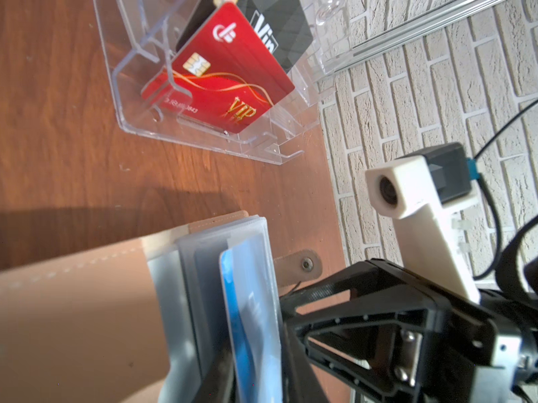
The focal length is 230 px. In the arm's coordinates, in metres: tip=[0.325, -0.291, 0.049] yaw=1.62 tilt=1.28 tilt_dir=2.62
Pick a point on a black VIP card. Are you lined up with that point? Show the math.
Black VIP card: at (276, 17)
Going straight down, the gripper lands at: (260, 335)
Gap right in the image ≈ -0.038 m, ignoring height (the point only appears right of the landing spot because of the viewpoint)
Gap up in the image ≈ 0.130 m
Image right, in the arm's axes = (cos(yaw), sin(yaw)) = (cos(1.62), sin(1.62)) = (-0.049, 0.999)
Image up, in the arm's axes = (-sin(yaw), cos(yaw)) = (-0.999, -0.049)
Move = gap right · image right + gap up · image up = -0.038 · (-0.049, 0.999) + 0.130 · (-0.999, -0.049) = (-0.128, -0.044) m
New position = tip + move = (0.325, -0.291) + (-0.128, -0.044) = (0.197, -0.335) m
Length of the move = √((-0.128)² + (-0.044)²) = 0.135 m
Lined up (within 0.02 m)? 0.135 ≥ 0.02, so no
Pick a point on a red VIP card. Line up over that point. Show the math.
Red VIP card: at (224, 66)
Going straight down, the gripper lands at: (260, 335)
Gap right in the image ≈ -0.043 m
Gap up in the image ≈ 0.107 m
Image right, in the arm's axes = (cos(yaw), sin(yaw)) = (cos(1.62), sin(1.62)) = (-0.049, 0.999)
Image up, in the arm's axes = (-sin(yaw), cos(yaw)) = (-0.999, -0.049)
Move = gap right · image right + gap up · image up = -0.043 · (-0.049, 0.999) + 0.107 · (-0.999, -0.049) = (-0.105, -0.048) m
New position = tip + move = (0.325, -0.291) + (-0.105, -0.048) = (0.220, -0.339) m
Length of the move = √((-0.105)² + (-0.048)²) = 0.115 m
Lined up to begin with (within 0.02 m)? 0.115 ≥ 0.02, so no
